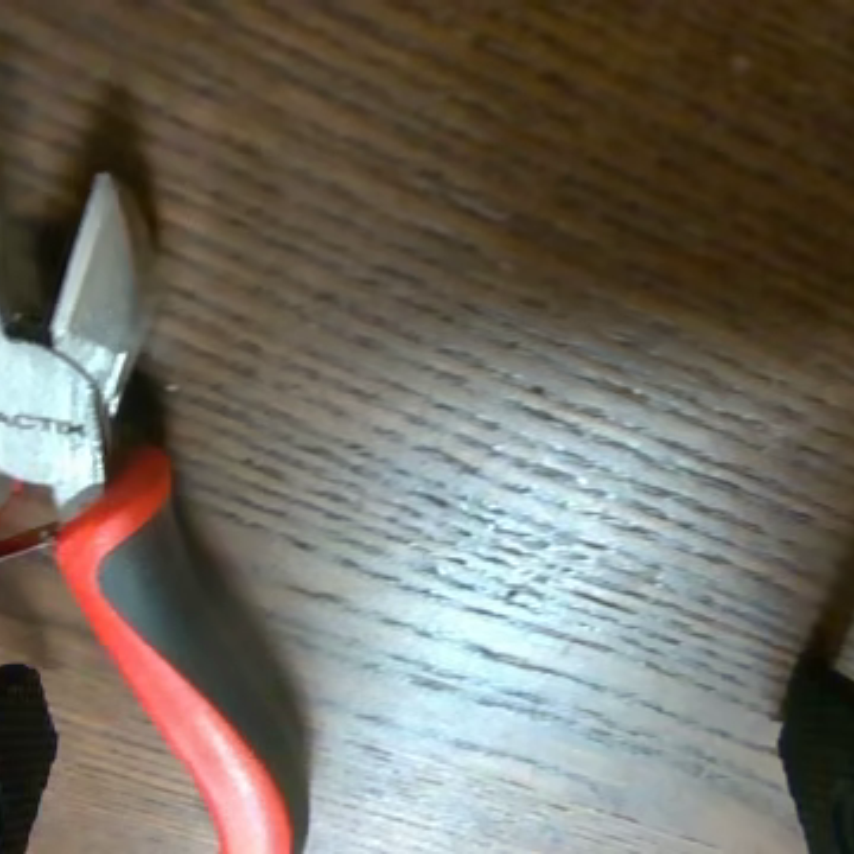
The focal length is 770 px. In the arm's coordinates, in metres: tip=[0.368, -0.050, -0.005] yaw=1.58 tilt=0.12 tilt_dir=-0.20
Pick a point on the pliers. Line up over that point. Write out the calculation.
Pliers: pixel (24, 430)
Going straight down, the gripper lands at: (415, 675)
Gap right in the picture ≈ -0.035 m
Gap up in the picture ≈ 0.043 m
Picture right, in the arm's axes = (cos(yaw), sin(yaw)) = (cos(1.58), sin(1.58)) = (-0.009, 1.000)
Picture up, in the arm's axes = (-sin(yaw), cos(yaw)) = (-1.000, -0.009)
Move = gap right · picture right + gap up · picture up = -0.035 · (-0.009, 1.000) + 0.043 · (-1.000, -0.009) = (-0.043, -0.035) m
New position = tip + move = (0.368, -0.050) + (-0.043, -0.035) = (0.325, -0.085) m
Distance to move = √((-0.043)² + (-0.035)²) = 0.055 m
Lined up already (within 0.02 m)? 0.055 ≥ 0.02, so no
